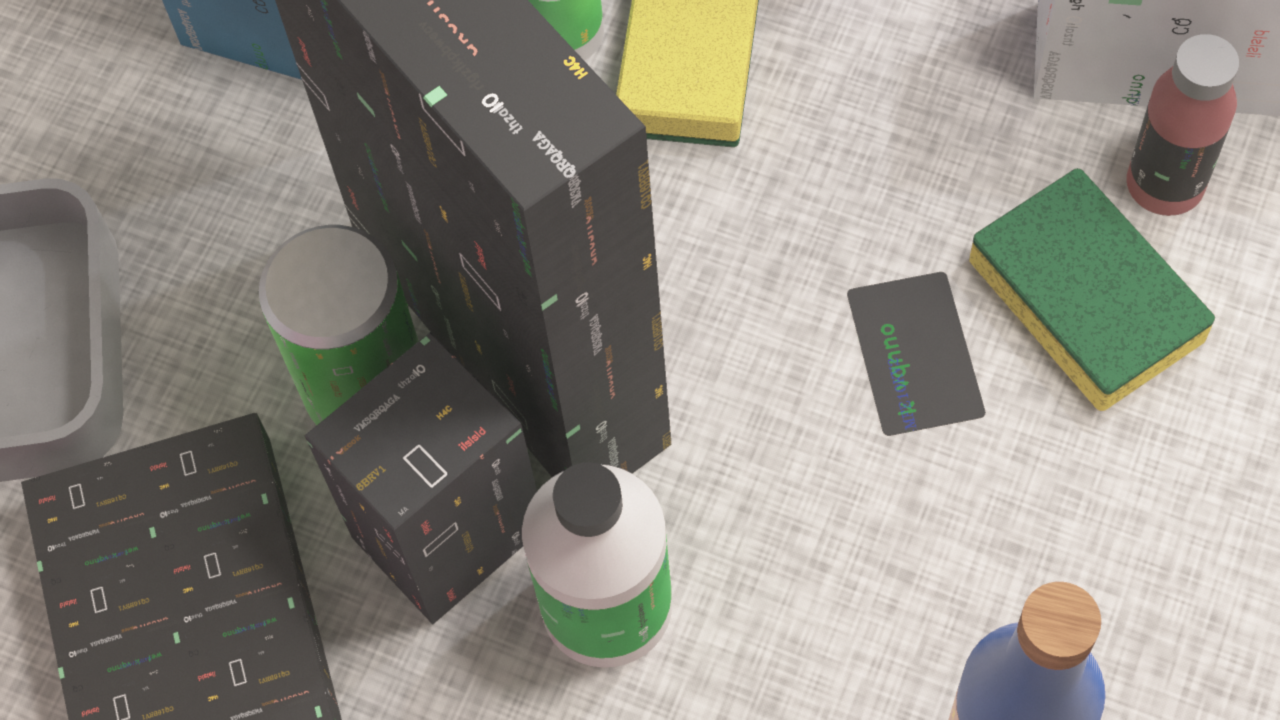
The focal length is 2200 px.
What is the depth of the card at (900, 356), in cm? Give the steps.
Real size: about 5.3 cm
Endpoints: (866, 366), (965, 340)
Size in pixels = sqrt((965 - 866)^2 + (366 - 340)^2) = 102 px
Distance = focal length * real size / size in pixels = 2200 * 5.3 / 102 = 114.3 cm
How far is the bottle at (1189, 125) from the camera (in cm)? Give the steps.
Real size: about 4.1 cm
Endpoints: (1146, 111), (1225, 137)
Size in pixels = sqrt((1225 - 1146)^2 + (137 - 111)^2) = 83 px
Distance = focal length * real size / size in pixels = 2200 * 4.1 / 83 = 108.7 cm
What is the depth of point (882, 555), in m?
1.094
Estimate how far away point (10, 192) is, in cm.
116.0
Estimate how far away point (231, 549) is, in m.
1.074
